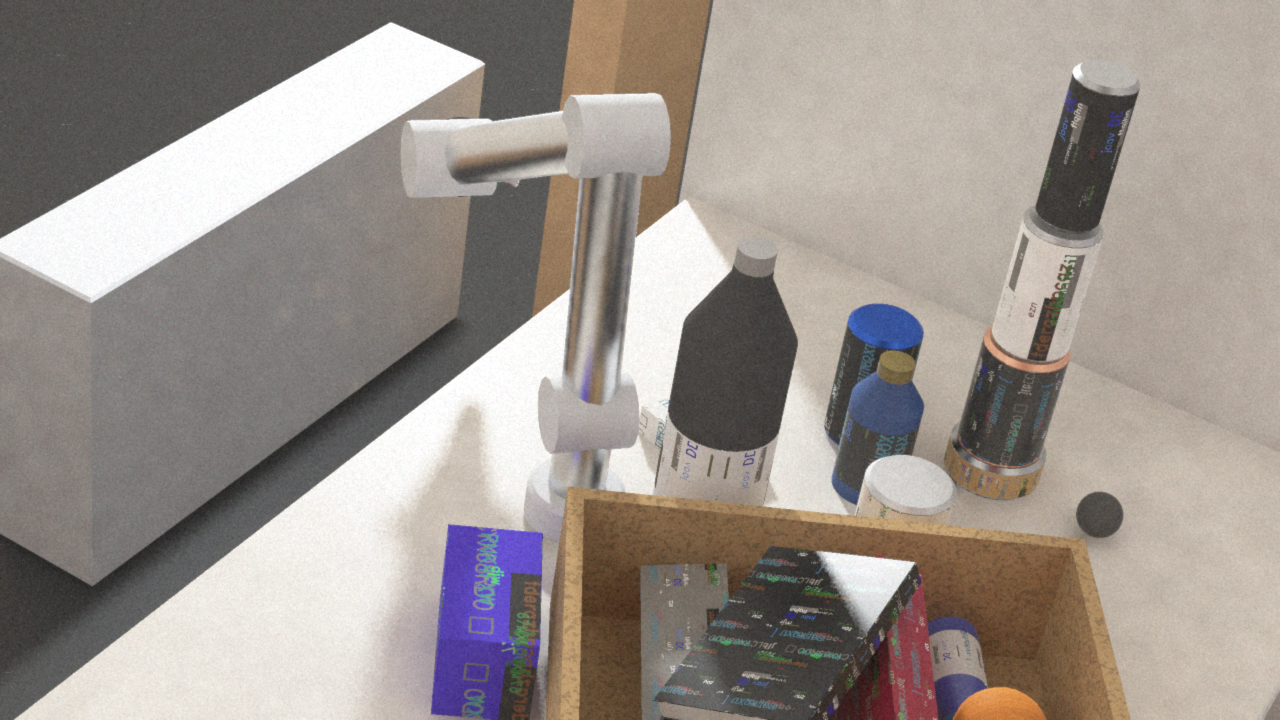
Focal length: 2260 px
(1) For this image, determine the depth of the bottle seen at x=878, y=422. (Unit: cm) Digits only.
Solution: 188
(2) Straight-line distance, the box seen at x=488, y=623 to the bottle seen at x=878, y=422? (Unit: cm) Digits only.
Solution: 42
(3) Which of the box seen at x=488, y=623 or the ball seen at x=1099, y=514 is the shorter distance from the camera?
Solution: box
(4) What's nearer the camera in this picture, the spot at x=207, y=436 or the can seen at x=1009, y=406?
Solution: can seen at x=1009, y=406
(5) The spot at x=1114, y=696 is how far from the camera? (Unit: cm) Digits only.
Solution: 160
(6) Depth of the spot at x=616, y=174 from the viewer? (Unit: cm) Digits only.
Solution: 168
(7) Is the spot at x=931, y=33 farther from the camera than the spot at x=557, y=582, or is it the other way around?
Solution: spot at x=931, y=33
